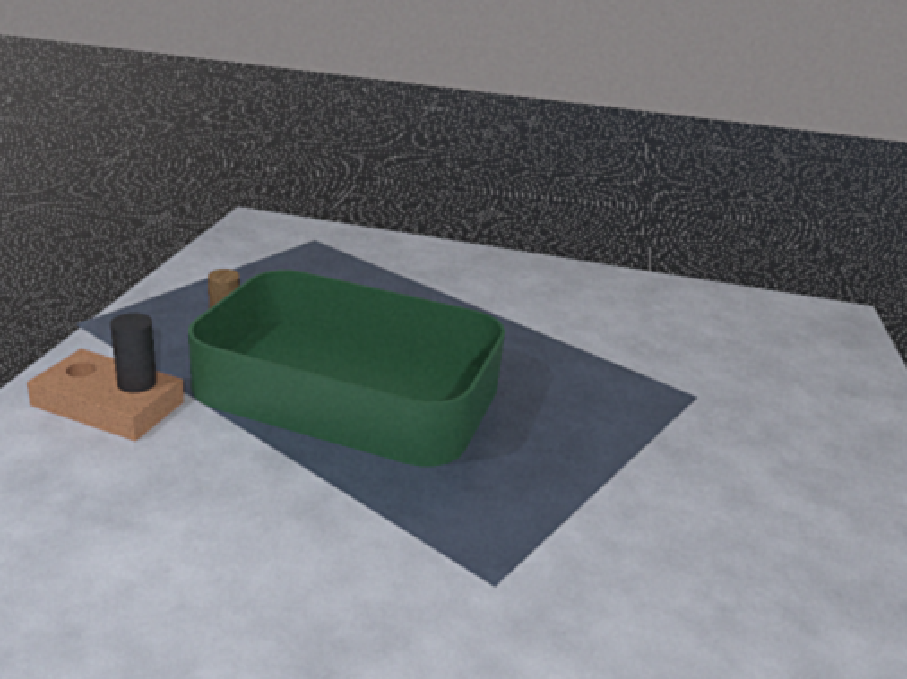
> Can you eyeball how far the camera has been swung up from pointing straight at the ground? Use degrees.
about 62°
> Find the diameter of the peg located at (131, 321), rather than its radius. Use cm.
about 3.8 cm
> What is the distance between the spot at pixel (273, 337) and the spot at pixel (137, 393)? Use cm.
about 19.8 cm
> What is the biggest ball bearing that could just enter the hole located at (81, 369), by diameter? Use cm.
about 2.8 cm
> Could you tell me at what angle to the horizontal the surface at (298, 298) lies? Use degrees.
about 90°
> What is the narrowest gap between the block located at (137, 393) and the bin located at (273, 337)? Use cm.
about 1.2 cm
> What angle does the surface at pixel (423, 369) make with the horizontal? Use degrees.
about 0°
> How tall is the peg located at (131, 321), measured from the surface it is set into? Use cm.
about 6.6 cm
